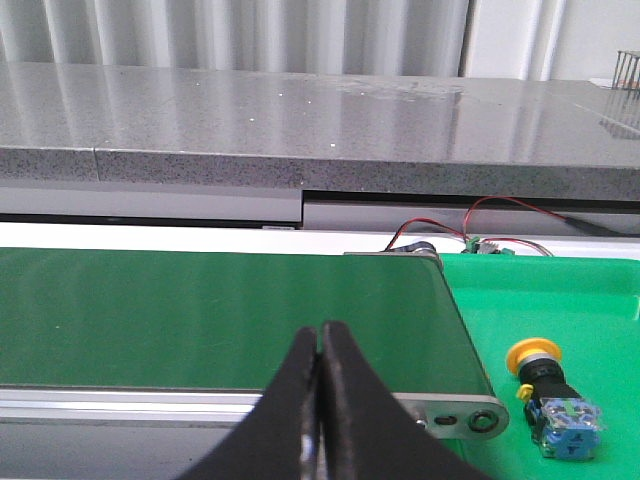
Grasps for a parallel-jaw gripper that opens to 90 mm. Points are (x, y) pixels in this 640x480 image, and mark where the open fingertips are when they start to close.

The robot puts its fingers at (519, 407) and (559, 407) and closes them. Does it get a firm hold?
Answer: No

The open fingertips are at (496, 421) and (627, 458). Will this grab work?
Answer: Yes

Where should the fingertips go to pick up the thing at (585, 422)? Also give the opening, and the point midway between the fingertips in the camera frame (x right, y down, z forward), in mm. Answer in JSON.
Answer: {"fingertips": [[484, 387], [593, 399]], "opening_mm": 73, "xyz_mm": [154, 115, 345]}

